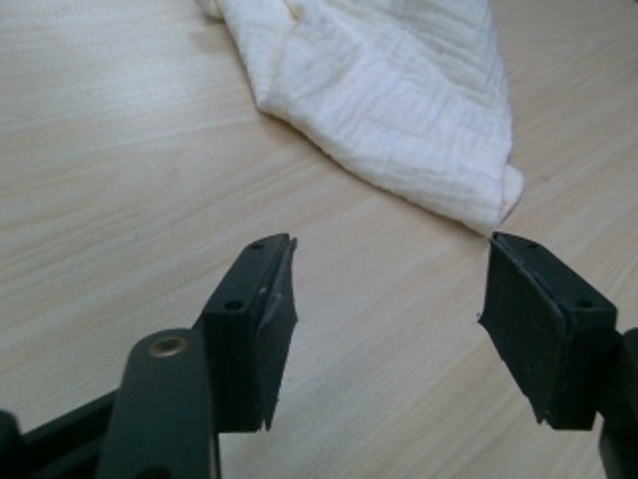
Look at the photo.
Query: camera to the spot at pixel (14,132) distance pls
In m, please.
Result: 0.191m or so.
Query: camera to the spot at pixel (347,102) distance pls
In m, please.
Result: 0.246m or so.
Query: camera to the cloth seen at (395,110) distance pls
In m, please.
Result: 0.249m or so.
Query: camera to the spot at pixel (601,226) distance pls
In m, please.
Result: 0.225m or so.
